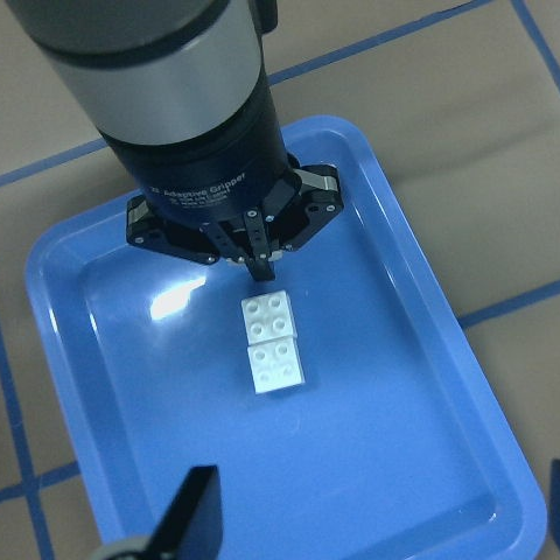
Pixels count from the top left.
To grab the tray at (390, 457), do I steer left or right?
Right!
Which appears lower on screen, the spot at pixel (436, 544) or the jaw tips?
In the camera image, the spot at pixel (436, 544) appears lower than the jaw tips.
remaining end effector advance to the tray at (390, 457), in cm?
Around 20.2 cm forward.
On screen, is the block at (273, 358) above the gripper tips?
Yes.
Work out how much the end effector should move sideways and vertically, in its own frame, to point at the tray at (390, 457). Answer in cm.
The gripper should go 2.0 cm right and 8.6 cm down.
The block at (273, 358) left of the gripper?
yes
